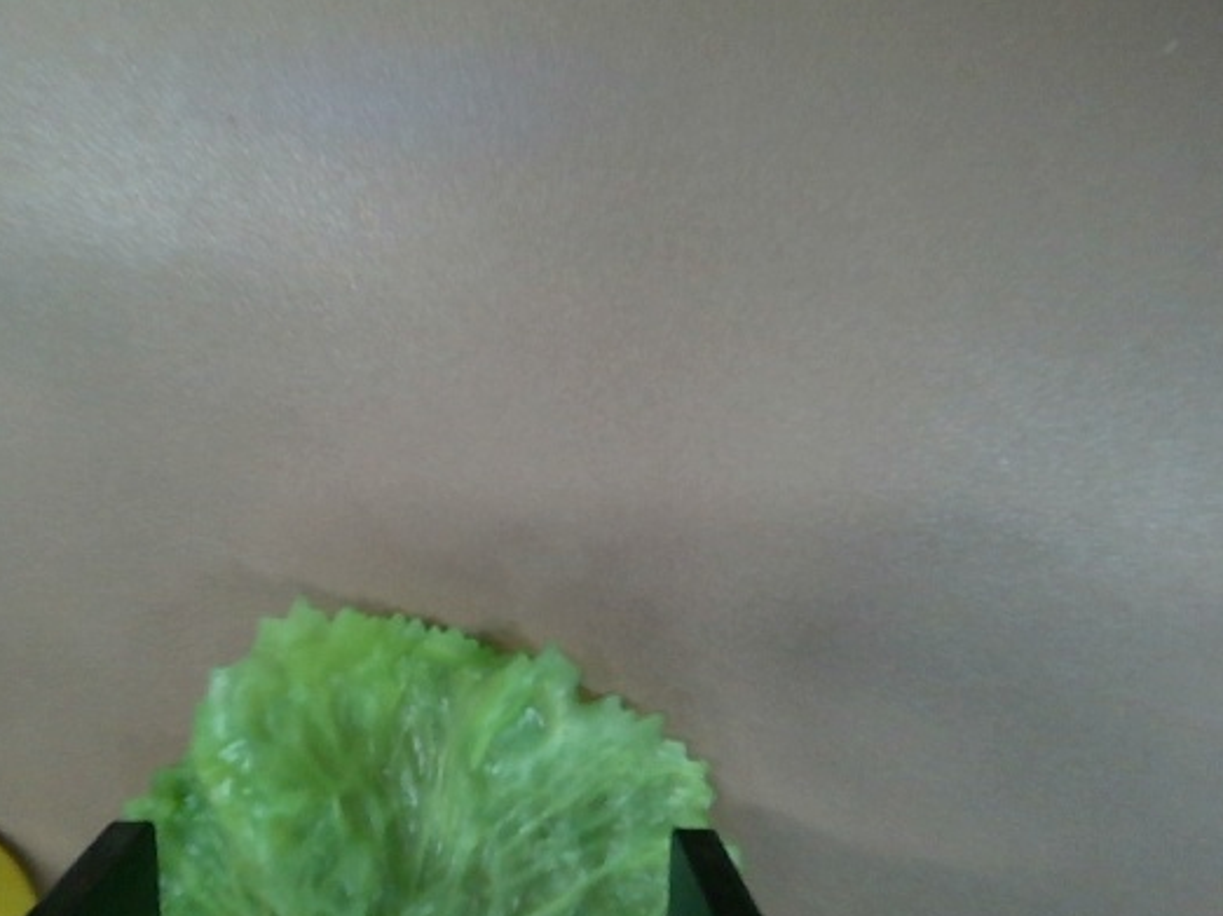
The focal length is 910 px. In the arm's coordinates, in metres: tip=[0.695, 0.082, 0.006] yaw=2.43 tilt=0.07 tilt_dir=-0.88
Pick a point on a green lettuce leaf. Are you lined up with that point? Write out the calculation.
Green lettuce leaf: at (415, 835)
Where the gripper would land: (422, 851)
Gap right in the picture ≈ -0.001 m
Gap up in the picture ≈ 0.004 m
Picture right, in the arm's axes = (cos(yaw), sin(yaw)) = (cos(2.43), sin(2.43)) = (-0.757, 0.653)
Picture up, in the arm's axes = (-sin(yaw), cos(yaw)) = (-0.653, -0.757)
Move = gap right × picture right + gap up × picture up = -0.001 × (-0.757, 0.653) + 0.004 × (-0.653, -0.757) = (-0.002, -0.004) m
Target = tip + move = (0.695, 0.082) + (-0.002, -0.004) = (0.693, 0.078) m
Distance to move = √((-0.002)² + (-0.004)²) = 0.004 m
Lined up (within 0.02 m)? 0.004 < 0.02, so yes
